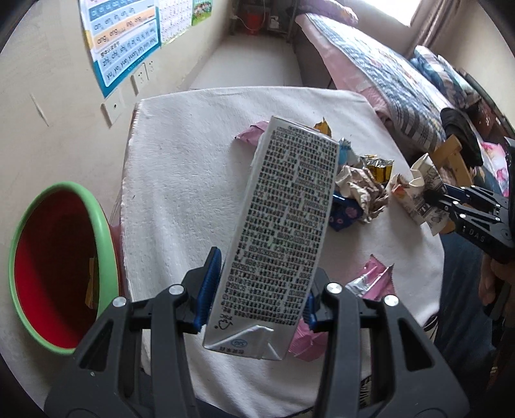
how wide would u say the silver text-covered carton is
Write numbers in words. Answer: Four centimetres
